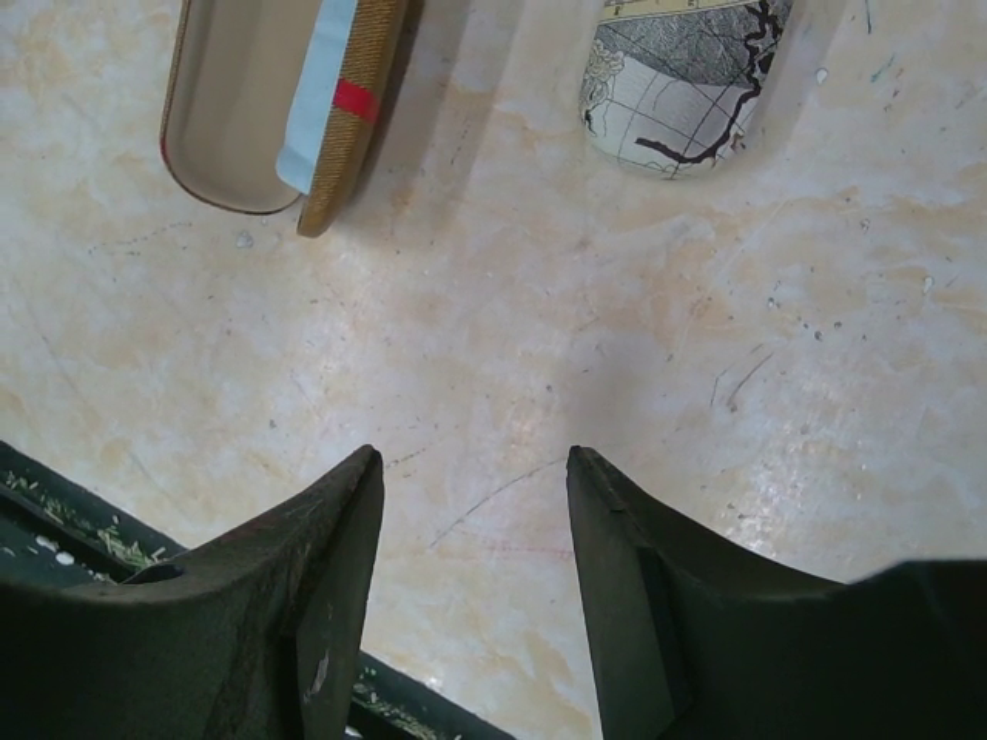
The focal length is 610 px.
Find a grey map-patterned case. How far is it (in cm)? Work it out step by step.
Pixel: (676, 70)
Opposite edges: (593, 46), (757, 98)
Size in the image = √((757 - 593)² + (98 - 46)²) = 172 px
Actual size ≈ 5.8 cm
Depth = focal length × actual size / size in the image = 610 × 5.8 / 172 = 20.6 cm
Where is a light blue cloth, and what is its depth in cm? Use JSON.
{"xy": [327, 47], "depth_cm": 25.2}
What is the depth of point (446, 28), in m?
0.252
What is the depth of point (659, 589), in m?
0.075
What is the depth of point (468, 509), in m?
0.270
